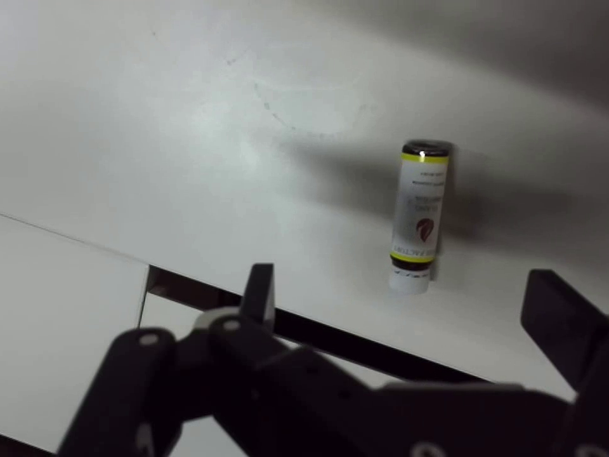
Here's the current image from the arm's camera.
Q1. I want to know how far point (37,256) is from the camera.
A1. I'd say 30.9 centimetres.

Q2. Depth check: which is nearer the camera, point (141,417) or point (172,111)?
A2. Point (141,417) is closer.

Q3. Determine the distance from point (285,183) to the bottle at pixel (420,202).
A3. Approximately 7.9 centimetres.

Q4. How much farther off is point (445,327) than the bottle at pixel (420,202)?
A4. Roughly 4.1 centimetres farther from the camera.

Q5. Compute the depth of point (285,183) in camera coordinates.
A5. It's 26.8 centimetres away.

